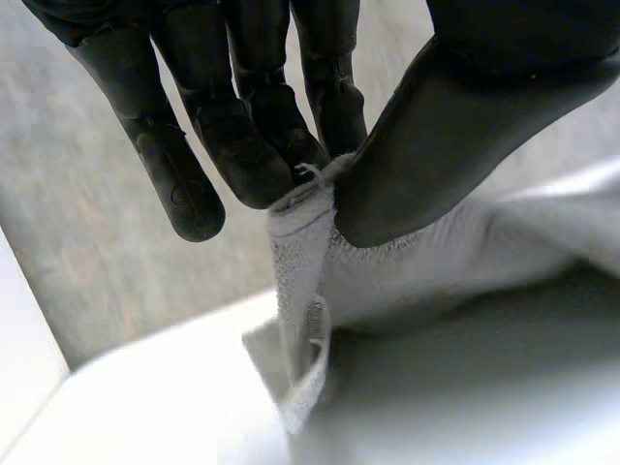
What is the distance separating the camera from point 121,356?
1.655 feet

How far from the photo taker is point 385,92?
0.591 metres

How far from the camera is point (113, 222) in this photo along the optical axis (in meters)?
0.518

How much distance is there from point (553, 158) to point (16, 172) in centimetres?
84.1

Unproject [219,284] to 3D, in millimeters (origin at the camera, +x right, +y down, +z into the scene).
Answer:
(-136, 72, 564)

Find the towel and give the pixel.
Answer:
[301,252]

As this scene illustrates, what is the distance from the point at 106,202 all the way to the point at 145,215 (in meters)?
0.053

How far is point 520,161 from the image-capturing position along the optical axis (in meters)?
0.664

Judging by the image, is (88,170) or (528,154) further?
(528,154)

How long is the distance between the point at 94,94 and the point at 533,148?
0.700 metres

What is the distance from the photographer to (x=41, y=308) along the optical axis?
1.665 ft

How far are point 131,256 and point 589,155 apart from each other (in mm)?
807

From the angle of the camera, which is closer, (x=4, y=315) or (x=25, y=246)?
(x=4, y=315)

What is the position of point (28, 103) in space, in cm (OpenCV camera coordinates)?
(-35.8, -16.8, 47.7)

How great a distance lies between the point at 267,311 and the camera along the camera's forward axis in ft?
1.657

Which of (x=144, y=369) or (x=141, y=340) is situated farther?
(x=141, y=340)

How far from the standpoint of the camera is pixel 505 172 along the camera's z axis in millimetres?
660

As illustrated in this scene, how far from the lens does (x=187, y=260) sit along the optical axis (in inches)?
21.59
